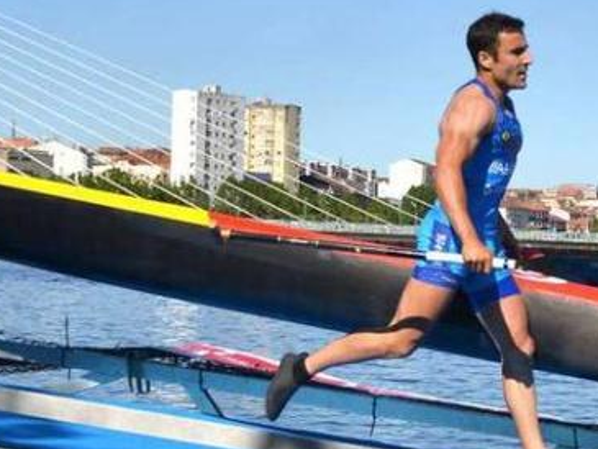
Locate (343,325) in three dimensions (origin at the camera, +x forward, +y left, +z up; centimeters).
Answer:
(799, -21, -48)

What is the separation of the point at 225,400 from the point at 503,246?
37.3 ft

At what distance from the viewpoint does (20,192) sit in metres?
8.25

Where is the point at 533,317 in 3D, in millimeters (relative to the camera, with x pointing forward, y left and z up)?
(7220, -1010, -399)

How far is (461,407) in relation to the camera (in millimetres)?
8260

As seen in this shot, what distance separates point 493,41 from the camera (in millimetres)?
6449

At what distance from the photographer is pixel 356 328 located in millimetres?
7962

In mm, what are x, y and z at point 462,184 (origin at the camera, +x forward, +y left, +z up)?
(6238, -611, 150)

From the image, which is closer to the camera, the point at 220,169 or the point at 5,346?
the point at 5,346

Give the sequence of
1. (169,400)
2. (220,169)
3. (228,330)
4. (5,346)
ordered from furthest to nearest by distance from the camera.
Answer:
(228,330) → (220,169) → (169,400) → (5,346)

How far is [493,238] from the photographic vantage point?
6.56m

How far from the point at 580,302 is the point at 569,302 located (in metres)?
0.05

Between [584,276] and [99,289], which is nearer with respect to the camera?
[584,276]

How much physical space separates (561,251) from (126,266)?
219 centimetres

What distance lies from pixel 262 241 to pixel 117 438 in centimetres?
139

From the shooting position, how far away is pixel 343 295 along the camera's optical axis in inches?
309

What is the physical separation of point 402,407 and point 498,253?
83.5 inches

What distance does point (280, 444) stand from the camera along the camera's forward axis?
5667mm

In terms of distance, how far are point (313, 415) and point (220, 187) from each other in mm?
10331

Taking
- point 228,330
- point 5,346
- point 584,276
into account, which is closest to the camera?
point 584,276

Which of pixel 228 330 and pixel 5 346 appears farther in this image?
pixel 228 330

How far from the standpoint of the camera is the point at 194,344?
14.4 metres

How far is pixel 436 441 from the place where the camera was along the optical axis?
15.7 m
